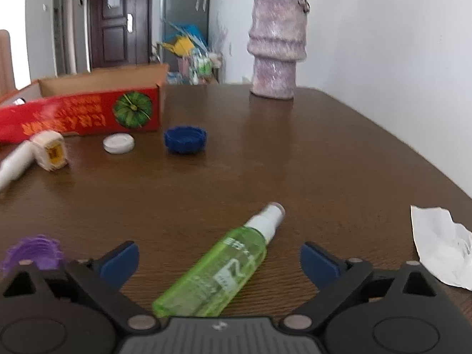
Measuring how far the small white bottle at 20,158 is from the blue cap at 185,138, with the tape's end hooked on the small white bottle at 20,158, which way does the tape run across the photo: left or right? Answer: right
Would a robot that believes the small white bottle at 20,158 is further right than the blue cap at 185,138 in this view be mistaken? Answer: yes
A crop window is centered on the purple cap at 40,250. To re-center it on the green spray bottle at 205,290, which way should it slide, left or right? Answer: right
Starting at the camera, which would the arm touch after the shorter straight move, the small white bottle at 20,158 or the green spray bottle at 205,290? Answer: the green spray bottle
